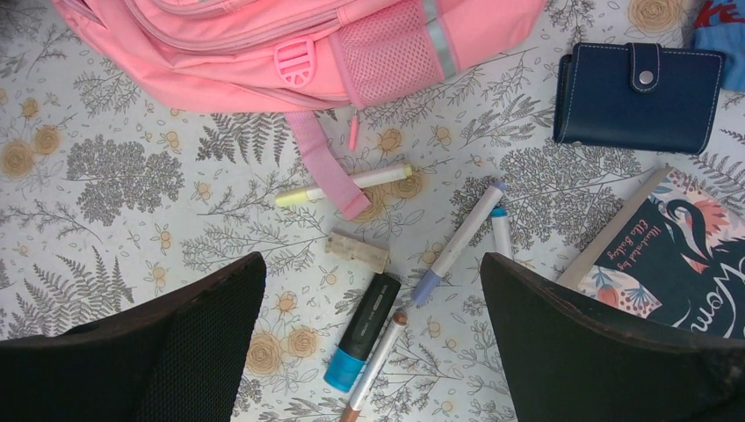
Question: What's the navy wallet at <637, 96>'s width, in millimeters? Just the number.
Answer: 78

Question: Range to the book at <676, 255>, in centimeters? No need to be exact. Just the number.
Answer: 27

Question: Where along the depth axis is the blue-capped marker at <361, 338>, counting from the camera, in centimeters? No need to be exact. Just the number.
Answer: 32

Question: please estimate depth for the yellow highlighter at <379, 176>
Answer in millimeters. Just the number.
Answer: 322

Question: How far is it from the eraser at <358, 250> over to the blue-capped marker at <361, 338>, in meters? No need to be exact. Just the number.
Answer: 0.08

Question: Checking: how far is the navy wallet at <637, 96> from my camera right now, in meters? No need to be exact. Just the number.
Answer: 0.28

